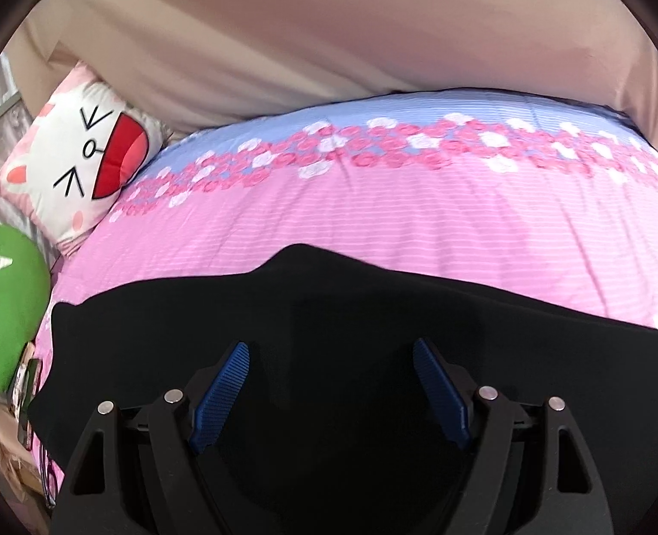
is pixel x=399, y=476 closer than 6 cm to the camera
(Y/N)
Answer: N
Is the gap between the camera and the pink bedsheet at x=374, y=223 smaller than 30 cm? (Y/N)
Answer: Y
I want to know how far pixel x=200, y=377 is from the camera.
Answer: about 8.1 cm
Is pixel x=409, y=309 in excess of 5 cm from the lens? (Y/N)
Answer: Y
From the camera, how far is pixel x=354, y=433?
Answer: about 9.5 cm
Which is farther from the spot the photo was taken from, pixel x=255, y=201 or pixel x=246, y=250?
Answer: pixel x=255, y=201
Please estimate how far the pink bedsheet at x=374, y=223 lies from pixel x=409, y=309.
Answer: about 9.2 cm
